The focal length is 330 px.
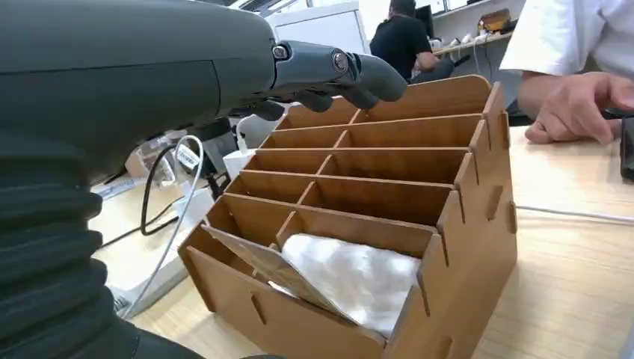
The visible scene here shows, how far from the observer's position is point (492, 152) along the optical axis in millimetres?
190

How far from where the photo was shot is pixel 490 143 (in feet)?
0.612

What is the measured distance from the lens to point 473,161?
0.171 meters

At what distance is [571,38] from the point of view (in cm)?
55.1

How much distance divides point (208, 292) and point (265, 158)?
12.6 cm

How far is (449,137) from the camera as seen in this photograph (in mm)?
201

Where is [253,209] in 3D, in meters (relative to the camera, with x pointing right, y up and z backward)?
(-0.050, -0.022, -0.261)

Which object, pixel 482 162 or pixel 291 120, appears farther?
pixel 291 120

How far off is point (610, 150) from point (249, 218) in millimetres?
400

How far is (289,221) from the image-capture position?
21.6cm

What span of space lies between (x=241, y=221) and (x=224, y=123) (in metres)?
0.469

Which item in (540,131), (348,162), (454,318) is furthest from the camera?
(540,131)

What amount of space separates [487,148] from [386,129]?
0.069 metres

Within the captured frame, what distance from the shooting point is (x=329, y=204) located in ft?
0.767

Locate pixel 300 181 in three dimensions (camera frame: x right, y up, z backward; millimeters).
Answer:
(-11, 0, -243)

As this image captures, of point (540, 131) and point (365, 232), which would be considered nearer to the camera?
point (365, 232)

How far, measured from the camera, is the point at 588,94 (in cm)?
35.9
